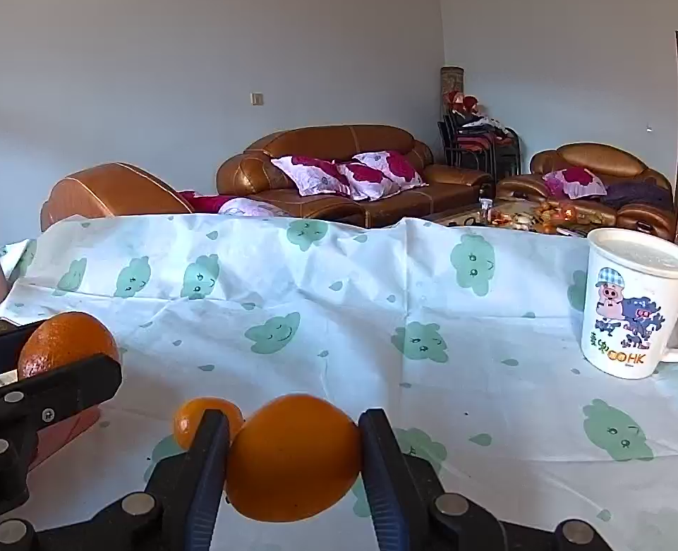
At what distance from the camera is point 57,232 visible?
1.693 feet

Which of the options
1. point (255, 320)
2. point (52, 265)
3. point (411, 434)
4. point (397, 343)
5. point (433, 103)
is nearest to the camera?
point (411, 434)

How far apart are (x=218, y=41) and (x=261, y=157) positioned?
0.91 m

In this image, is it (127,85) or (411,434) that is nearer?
(411,434)

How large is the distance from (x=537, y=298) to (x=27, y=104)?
2.59 m

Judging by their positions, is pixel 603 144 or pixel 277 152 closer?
pixel 277 152

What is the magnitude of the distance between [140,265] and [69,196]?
127.6cm

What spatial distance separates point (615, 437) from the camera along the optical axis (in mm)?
224

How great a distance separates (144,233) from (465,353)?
1.331 ft

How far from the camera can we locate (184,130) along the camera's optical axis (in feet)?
8.53

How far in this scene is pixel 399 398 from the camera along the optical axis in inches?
10.55

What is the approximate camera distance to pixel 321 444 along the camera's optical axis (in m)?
0.10

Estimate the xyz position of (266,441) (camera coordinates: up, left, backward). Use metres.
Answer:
(-0.042, 0.018, -0.103)

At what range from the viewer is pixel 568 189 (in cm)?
305.2

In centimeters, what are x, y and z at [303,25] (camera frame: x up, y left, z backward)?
(201.7, 23.4, -305.8)

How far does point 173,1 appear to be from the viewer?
7.530 ft

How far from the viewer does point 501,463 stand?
21.3 cm
